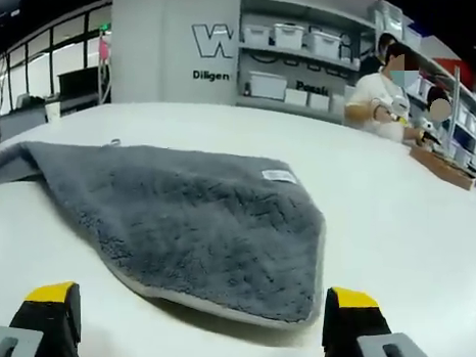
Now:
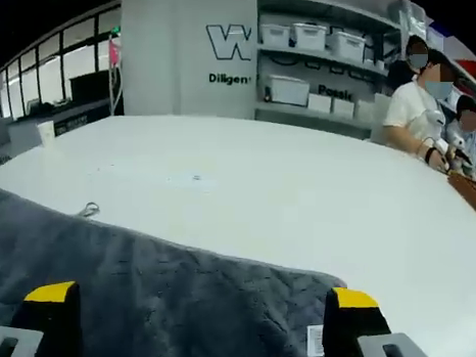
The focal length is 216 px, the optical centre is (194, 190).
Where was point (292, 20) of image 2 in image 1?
[273, 21]
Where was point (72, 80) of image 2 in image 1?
[60, 76]
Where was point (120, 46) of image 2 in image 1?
[109, 43]
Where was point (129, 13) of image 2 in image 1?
[119, 12]
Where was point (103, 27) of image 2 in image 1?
[93, 24]
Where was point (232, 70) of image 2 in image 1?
[215, 67]
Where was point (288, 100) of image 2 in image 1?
[267, 95]
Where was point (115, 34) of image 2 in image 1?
[104, 31]
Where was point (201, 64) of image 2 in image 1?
[186, 62]
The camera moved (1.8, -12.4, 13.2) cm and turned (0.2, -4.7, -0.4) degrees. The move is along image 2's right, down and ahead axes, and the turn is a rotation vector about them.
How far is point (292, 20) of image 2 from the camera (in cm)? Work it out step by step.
In image 1: (273, 21)
Lens distortion: too large to triangulate
Depth by eye ≈ 166.1 cm
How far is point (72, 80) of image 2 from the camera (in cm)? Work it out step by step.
In image 1: (60, 76)
Lens distortion: too large to triangulate
Depth by eye ≈ 316.3 cm
